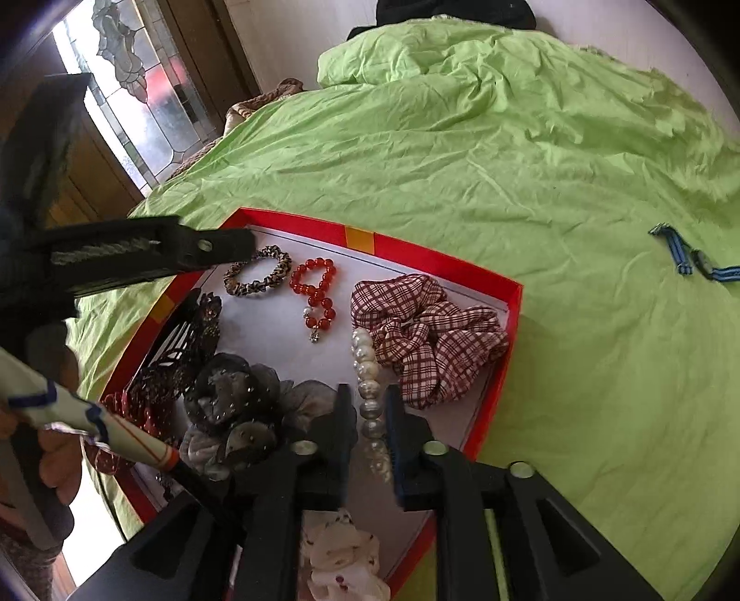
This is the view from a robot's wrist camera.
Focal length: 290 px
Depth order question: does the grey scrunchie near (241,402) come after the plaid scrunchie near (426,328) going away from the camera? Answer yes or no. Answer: no
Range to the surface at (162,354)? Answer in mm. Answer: Estimated at 162 millimeters.
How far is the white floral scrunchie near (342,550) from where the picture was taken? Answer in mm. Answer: Roughly 93 millimeters.
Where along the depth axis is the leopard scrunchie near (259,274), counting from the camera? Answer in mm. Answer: About 230 millimeters from the camera.
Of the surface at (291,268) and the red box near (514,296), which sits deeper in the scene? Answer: The surface at (291,268), I'd say.
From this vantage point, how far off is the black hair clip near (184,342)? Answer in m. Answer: The depth is 0.168 meters.
